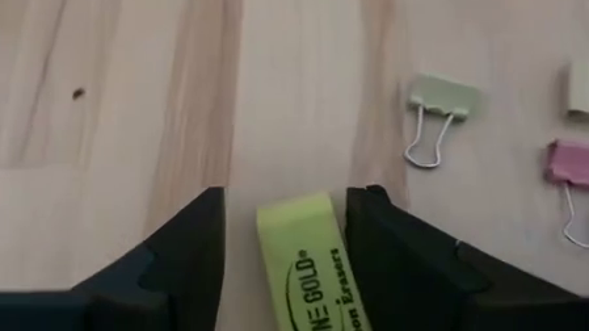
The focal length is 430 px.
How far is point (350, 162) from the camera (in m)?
0.12
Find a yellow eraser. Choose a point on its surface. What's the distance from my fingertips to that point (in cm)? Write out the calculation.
Where the fingertips would meet: at (283, 205), depth ≈ 10.9 cm
Yellow eraser: at (316, 286), depth ≈ 9.5 cm
Ahead = object depth - fingertip depth = 9.5 - 10.9 = -1.4 cm
Right of the fingertips ≈ 0.6 cm
Down from the fingertips ≈ 1.6 cm
Straight-line distance = √(ahead² + right² + down²) = √((-1.4)² + 0.6² + 1.6²) = 2.2 cm
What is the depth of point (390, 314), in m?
0.08
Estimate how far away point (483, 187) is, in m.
0.11
